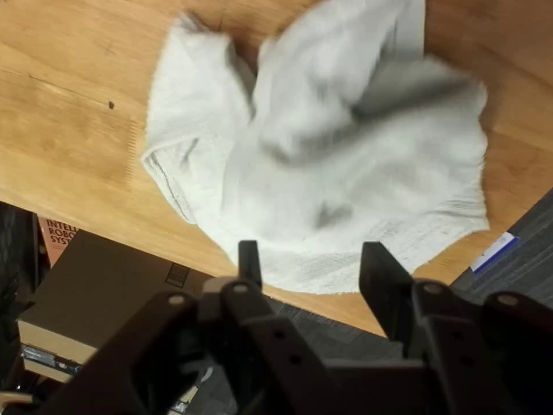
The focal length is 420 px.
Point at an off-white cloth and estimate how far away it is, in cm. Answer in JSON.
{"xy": [291, 189], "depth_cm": 25.7}
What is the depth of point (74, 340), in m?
0.702
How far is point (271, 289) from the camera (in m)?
0.397
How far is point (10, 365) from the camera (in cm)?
194.0
